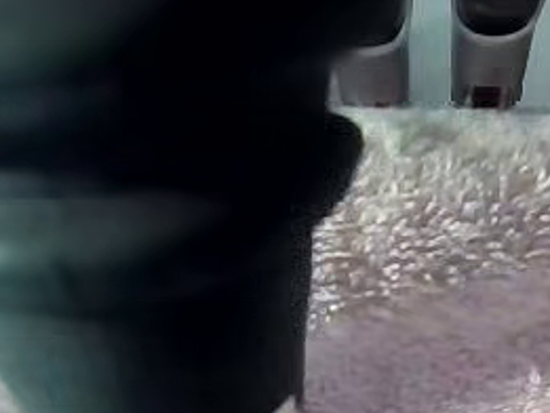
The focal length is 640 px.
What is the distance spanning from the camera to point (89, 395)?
0.057 m

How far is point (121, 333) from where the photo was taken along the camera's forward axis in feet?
0.180

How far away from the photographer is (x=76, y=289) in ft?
0.174

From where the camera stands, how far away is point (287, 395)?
0.062m

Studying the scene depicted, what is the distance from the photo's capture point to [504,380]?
0.114 meters

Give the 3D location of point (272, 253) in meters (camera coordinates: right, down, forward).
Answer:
(0.000, 0.004, 0.057)

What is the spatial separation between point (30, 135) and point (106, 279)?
1.2 centimetres

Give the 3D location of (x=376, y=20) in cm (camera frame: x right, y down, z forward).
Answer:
(1.0, -1.7, 6.1)

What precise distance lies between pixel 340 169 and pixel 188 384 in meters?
0.024

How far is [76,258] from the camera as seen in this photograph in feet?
0.172

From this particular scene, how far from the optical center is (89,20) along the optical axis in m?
0.047

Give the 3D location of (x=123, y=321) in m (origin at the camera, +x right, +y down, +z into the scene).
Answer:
(-0.012, 0.010, 0.054)

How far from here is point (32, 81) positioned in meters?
0.048

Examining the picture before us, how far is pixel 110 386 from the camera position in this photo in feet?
0.187
